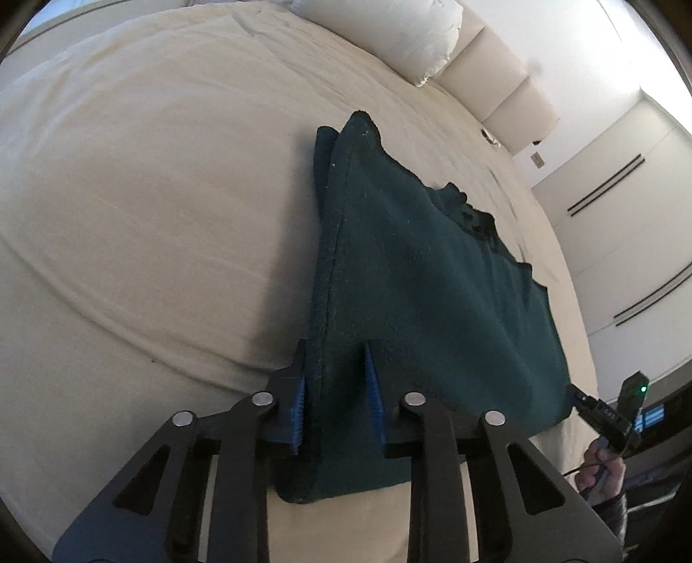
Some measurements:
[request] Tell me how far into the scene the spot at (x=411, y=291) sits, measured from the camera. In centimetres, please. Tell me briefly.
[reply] Approximately 18.0 centimetres.
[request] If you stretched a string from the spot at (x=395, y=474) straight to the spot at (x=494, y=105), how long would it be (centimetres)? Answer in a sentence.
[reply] My estimate is 230.7 centimetres.
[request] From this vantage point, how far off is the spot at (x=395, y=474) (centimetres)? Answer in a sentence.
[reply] It's roughly 12.5 centimetres from the lens.
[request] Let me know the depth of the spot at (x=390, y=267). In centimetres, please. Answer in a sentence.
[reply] That's 18.1 centimetres.
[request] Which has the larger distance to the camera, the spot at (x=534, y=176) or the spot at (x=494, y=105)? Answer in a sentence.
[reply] The spot at (x=534, y=176) is the farther one.
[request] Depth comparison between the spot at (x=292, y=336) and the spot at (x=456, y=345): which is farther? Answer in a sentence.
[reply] The spot at (x=456, y=345) is further.
